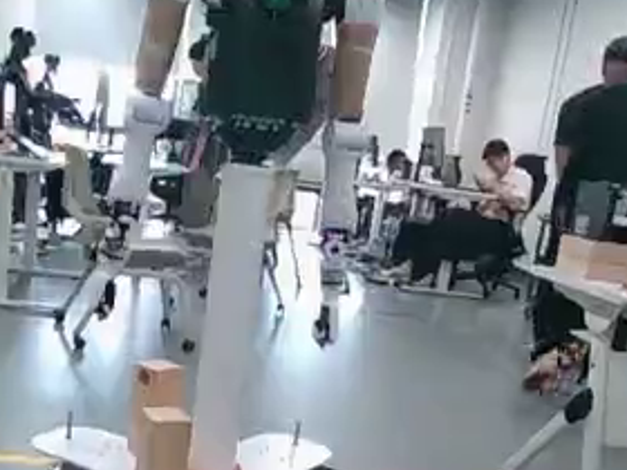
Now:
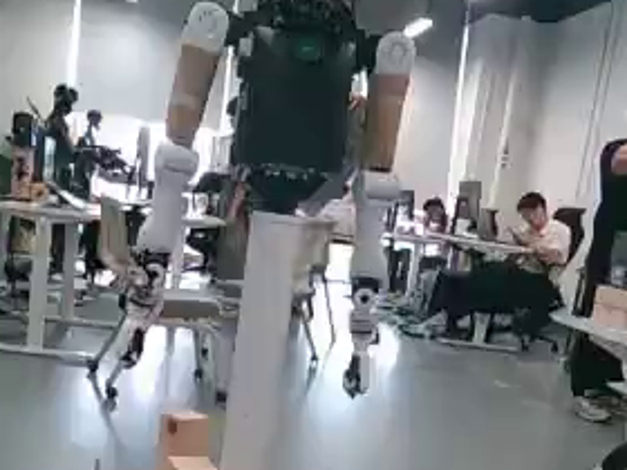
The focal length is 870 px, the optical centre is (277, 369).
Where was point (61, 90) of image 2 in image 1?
[18, 33]
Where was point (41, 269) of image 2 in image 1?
[4, 219]
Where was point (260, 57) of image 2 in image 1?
[230, 5]
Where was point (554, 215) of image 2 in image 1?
[516, 162]
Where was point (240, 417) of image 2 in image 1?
[213, 368]
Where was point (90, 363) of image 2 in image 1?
[56, 314]
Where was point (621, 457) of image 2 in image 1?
[582, 403]
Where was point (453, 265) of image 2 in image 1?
[416, 212]
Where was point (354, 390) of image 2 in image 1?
[324, 340]
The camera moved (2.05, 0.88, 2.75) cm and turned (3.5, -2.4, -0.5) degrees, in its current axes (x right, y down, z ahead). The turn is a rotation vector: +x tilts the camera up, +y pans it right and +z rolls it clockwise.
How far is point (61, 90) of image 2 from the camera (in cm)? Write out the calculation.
Match in image 1: (18, 33)
Lens distortion: small
Corrected for the turn = (18, 33) rotated by (-3.5, 2.4, 0.5) degrees = (65, 94)
Shift in x = 65 - 61 = 4 px, too small to triangulate
Estimated depth ≈ 598.0 cm
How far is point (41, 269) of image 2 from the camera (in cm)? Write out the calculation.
Match in image 1: (4, 219)
Lens distortion: small
Corrected for the turn = (4, 219) rotated by (-3.5, 2.4, 0.5) degrees = (47, 273)
Shift in x = 47 - 41 = 6 px, too small to triangulate
Estimated depth ≈ 435.4 cm
